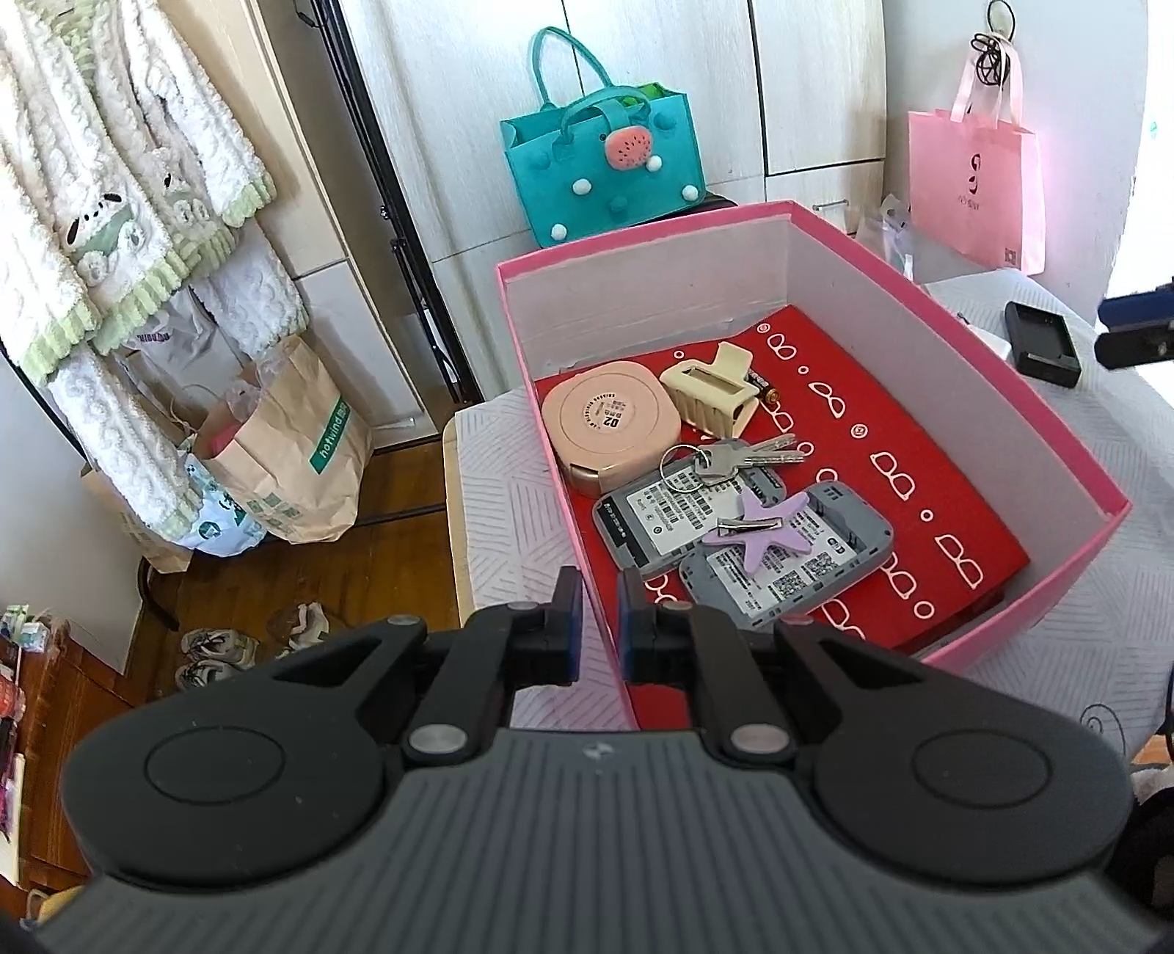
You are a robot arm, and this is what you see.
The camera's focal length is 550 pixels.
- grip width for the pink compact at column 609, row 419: 0.074 m
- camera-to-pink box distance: 0.355 m
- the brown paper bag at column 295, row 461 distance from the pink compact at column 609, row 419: 0.817 m
